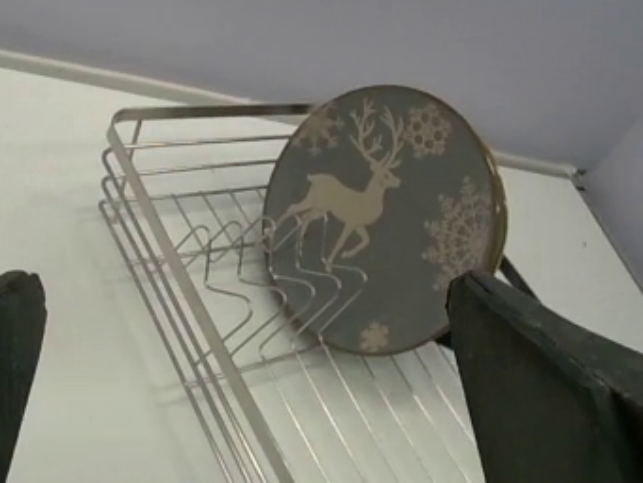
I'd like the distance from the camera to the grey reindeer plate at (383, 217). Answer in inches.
approx. 23.1 in
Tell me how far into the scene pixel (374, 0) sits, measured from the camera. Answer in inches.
approx. 29.7 in
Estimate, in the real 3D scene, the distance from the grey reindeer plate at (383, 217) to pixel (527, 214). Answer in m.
approx. 0.404 m
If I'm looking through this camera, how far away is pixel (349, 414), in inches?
approx. 23.4 in
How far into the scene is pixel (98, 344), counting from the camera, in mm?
approx. 523 mm
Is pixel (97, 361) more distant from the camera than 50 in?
nope
